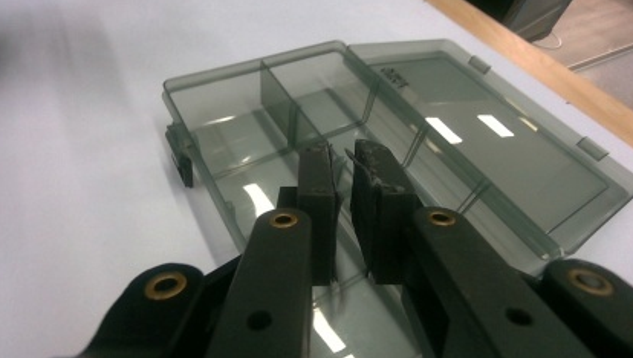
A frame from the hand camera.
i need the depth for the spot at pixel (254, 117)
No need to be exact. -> The image puts the spot at pixel (254, 117) at a depth of 242 millimeters.
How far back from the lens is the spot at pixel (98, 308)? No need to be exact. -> Measured from the camera, the spot at pixel (98, 308) is 156 millimeters away.
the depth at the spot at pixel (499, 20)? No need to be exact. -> As far as I can tell, the spot at pixel (499, 20) is 1242 millimeters from the camera.
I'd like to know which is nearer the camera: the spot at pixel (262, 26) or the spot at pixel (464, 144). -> Measured from the camera, the closer of the spot at pixel (262, 26) and the spot at pixel (464, 144) is the spot at pixel (464, 144).
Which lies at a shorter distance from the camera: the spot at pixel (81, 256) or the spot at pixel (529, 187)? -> Of the spot at pixel (81, 256) and the spot at pixel (529, 187), the lower depth value goes to the spot at pixel (81, 256).
